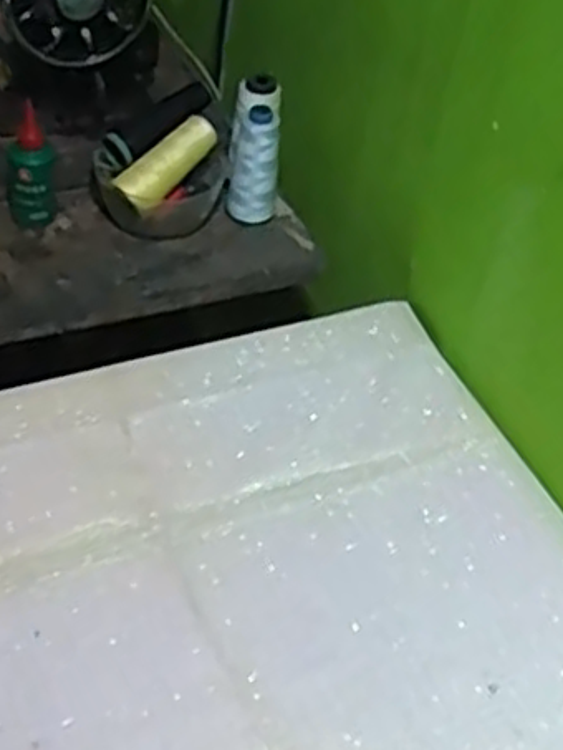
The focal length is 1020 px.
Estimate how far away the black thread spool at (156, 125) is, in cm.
94.8
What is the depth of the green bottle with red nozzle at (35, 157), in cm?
91.5
